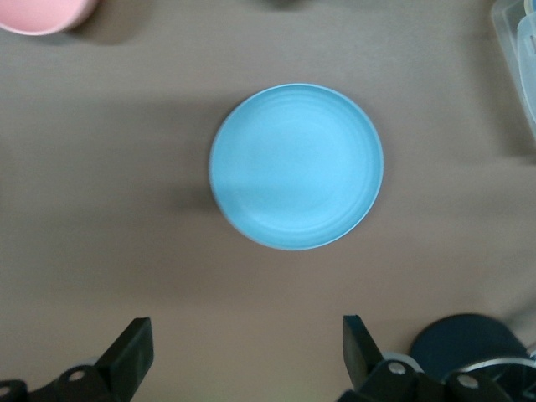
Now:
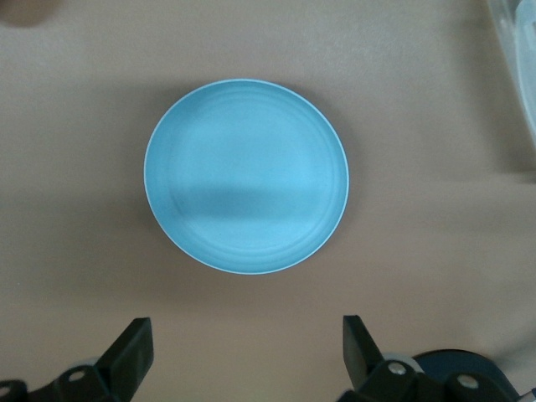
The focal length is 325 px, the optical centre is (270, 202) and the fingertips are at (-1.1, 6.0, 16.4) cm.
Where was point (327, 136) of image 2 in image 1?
[364, 129]
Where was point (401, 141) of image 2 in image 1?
[424, 132]
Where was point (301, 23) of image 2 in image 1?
[342, 37]
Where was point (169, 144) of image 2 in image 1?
[231, 142]
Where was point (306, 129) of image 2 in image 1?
[345, 124]
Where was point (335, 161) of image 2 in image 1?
[370, 150]
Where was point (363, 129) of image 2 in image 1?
[392, 123]
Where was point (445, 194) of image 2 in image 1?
[460, 176]
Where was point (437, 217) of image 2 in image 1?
[454, 195]
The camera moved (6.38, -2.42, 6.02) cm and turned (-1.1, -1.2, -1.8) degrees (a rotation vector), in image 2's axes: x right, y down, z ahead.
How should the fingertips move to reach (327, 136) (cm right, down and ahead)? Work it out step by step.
Match in image 1: (364, 129)
Lens distortion: small
Corrected for the turn = (364, 129) rotated by (1.1, 1.2, 1.8) degrees = (374, 125)
Disparity in x = 374 - 327 = 47 px
Pixels from centre = 374 - 270 = 104 px
Depth = (focal length * move right - pixels from centre * move ahead) / disparity = (325 * 6.38 - 104 * 6.02) / 47 = (2073.5 - 626.08) / 47 = 1447.42 / 47 = 30.8 cm
Right of the camera = (x - centre x) * depth / focal length = (327 - 270) * 30.8 / 325 = 5.4 cm
Down from the camera = (y - centre y) * depth / focal length = (136 - 202) * 30.8 / 325 = -6.3 cm
Offset = (right, down, depth) - fingertips = (5.4, -6.3, 30.8) - (-1.1, 6.0, 16.4) = (6.5, -12.3, 14.4) cm
Between the fingers? no
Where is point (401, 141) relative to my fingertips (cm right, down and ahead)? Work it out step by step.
Match in image 1: (424, 132)
Lens distortion: small
Corrected for the turn = (424, 132) rotated by (1.1, 1.2, 1.8) degrees = (435, 130)
Disparity in x = 435 - 401 = 34 px
Pixels from centre = 435 - 270 = 165 px
Depth = (focal length * move right - pixels from centre * move ahead) / disparity = (325 * 6.38 - 165 * 6.02) / 34 = (2073.5 - 993.3) / 34 = 1080.2 / 34 = 31.8 cm
Right of the camera ≈ 13.0 cm
Down from the camera ≈ -6.0 cm
Offset = (right, down, depth) - fingertips = (13.0, -6.0, 31.8) - (-1.1, 6.0, 16.4) = (14.1, -12.0, 15.4) cm
Between the fingers? no
